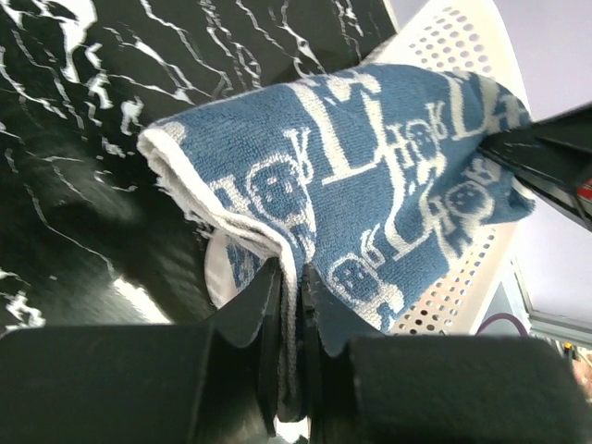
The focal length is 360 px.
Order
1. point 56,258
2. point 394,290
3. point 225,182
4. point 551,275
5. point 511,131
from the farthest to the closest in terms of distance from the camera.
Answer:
point 551,275 → point 511,131 → point 56,258 → point 394,290 → point 225,182

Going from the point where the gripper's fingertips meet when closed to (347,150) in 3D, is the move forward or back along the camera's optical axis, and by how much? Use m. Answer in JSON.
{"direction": "forward", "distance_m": 0.019}

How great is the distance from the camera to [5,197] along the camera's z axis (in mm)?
184

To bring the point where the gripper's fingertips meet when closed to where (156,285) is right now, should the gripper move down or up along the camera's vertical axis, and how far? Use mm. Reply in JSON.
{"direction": "down", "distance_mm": 20}

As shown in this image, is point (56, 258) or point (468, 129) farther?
point (468, 129)

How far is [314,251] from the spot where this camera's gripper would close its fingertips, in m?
0.013

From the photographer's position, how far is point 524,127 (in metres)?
0.227

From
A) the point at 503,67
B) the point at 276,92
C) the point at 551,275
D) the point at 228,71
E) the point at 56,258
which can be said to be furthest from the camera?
the point at 551,275

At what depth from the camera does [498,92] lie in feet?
0.831

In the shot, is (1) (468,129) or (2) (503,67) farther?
(2) (503,67)

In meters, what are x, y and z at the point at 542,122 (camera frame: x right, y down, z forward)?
(0.150, -0.063, 0.218)

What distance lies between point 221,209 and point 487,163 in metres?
0.198

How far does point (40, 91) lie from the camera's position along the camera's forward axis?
7.49 inches

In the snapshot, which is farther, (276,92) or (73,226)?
(73,226)

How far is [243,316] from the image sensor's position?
3.40 inches

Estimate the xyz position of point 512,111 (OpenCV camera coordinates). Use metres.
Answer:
(0.153, -0.081, 0.254)

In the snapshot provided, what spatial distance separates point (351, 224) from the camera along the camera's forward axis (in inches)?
6.62

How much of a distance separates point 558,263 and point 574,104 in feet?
0.846

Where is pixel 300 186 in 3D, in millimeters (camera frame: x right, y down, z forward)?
(1, -16, 146)

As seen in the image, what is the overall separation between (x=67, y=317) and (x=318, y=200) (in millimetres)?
163

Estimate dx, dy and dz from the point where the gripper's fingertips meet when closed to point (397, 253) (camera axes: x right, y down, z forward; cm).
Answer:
(5.5, -0.4, 4.2)

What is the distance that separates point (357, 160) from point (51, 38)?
0.176 metres

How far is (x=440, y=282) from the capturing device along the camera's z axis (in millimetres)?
363

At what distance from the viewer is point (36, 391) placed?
0.031 m

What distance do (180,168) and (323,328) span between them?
76 mm

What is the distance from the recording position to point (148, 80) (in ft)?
0.731

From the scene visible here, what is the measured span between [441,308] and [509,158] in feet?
0.576
